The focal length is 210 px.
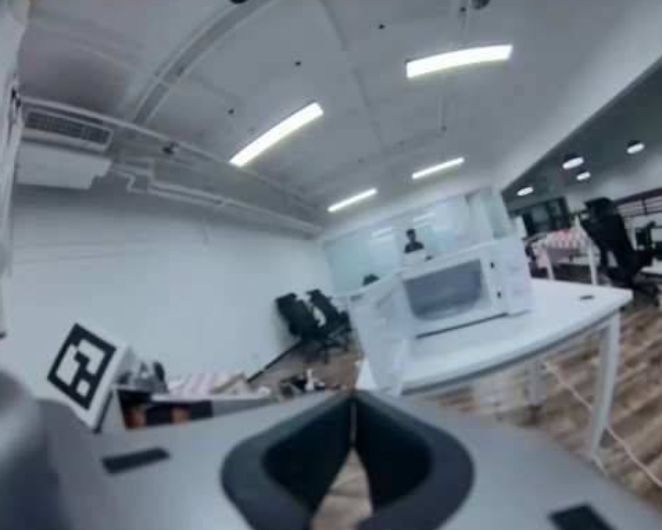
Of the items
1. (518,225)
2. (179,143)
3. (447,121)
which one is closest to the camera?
(179,143)

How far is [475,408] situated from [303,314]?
2790 mm

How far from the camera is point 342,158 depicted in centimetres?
479.4

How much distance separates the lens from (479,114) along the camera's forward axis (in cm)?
329.2

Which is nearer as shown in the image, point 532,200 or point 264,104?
point 264,104

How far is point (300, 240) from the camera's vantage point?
572.2cm

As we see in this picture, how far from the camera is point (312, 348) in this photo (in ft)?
11.778

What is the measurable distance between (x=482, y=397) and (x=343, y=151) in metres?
4.966

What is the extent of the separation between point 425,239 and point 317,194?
10.394 ft

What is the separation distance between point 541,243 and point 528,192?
277.6 cm

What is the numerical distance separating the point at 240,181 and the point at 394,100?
3.209 metres

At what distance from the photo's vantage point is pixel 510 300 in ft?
1.692

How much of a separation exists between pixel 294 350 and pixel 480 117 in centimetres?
628.7

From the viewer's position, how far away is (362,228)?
5.924 m

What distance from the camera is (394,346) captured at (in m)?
0.509

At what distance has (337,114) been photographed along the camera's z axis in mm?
3297

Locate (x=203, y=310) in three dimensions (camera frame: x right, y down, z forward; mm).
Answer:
(-1839, 604, 2729)

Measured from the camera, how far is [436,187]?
5239mm

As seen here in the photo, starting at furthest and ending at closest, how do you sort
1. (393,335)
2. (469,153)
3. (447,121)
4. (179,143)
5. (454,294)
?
(469,153)
(447,121)
(179,143)
(454,294)
(393,335)

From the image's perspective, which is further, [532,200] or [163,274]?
[532,200]

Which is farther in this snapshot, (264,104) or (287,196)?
(287,196)

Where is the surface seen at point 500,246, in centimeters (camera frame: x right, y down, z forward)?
(52.0, -7.2, 53.0)

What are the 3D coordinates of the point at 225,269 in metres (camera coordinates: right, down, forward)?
(-1.754, 0.054, 3.323)
